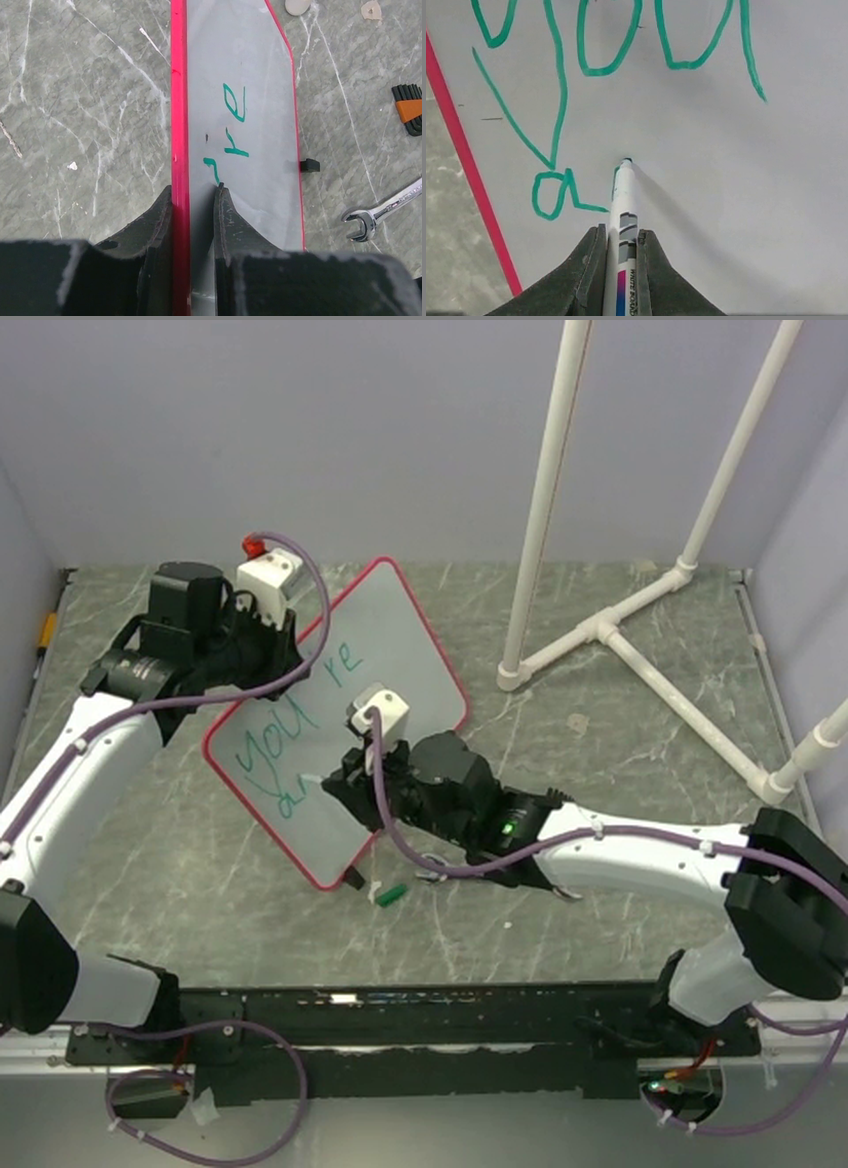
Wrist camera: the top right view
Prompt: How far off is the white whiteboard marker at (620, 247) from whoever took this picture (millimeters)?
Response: It's roughly 133 mm from the lens.

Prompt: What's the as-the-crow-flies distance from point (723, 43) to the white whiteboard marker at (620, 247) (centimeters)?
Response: About 8 cm, straight-line.

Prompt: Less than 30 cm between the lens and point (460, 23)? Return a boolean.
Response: true

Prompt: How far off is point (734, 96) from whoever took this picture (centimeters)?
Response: 17 cm or so.

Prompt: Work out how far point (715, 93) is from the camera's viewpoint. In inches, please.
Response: 7 in, roughly.

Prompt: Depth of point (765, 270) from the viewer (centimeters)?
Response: About 22 cm.

